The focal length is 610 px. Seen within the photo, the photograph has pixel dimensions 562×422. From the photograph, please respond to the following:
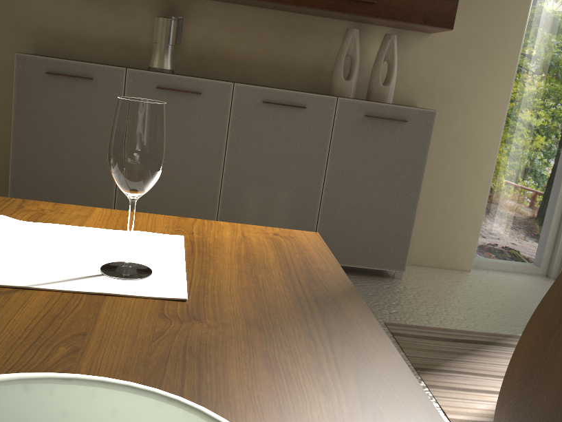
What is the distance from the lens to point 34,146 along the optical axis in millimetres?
3267

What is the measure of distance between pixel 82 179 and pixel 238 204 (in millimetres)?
878

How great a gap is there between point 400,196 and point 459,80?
2.81 feet

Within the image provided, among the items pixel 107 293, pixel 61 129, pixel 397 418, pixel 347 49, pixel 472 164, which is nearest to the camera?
pixel 397 418

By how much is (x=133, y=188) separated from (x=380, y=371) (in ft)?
1.23

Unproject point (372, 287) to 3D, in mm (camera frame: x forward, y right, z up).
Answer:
(3478, 517, -433)

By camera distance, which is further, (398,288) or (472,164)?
(472,164)

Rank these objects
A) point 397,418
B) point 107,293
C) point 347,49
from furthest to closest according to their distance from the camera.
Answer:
1. point 347,49
2. point 107,293
3. point 397,418

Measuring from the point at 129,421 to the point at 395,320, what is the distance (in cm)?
280

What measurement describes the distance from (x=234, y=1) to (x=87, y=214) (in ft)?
8.51

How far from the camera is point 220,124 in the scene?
3358 mm

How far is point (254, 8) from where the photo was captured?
357 centimetres

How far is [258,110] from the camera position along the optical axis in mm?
3364

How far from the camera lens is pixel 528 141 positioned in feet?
13.4

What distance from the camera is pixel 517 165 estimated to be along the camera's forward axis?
4104mm

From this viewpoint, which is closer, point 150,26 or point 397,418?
point 397,418

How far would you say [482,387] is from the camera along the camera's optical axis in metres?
2.44

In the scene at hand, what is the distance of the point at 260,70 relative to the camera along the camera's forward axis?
3651 millimetres

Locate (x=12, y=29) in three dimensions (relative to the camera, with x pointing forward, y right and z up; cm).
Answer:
(343, -154, 104)

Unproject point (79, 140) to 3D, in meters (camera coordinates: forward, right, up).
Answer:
(3.29, -1.10, 0.38)

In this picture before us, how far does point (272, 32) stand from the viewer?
361cm

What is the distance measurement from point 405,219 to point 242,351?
3.06m

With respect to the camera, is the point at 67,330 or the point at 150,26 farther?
the point at 150,26
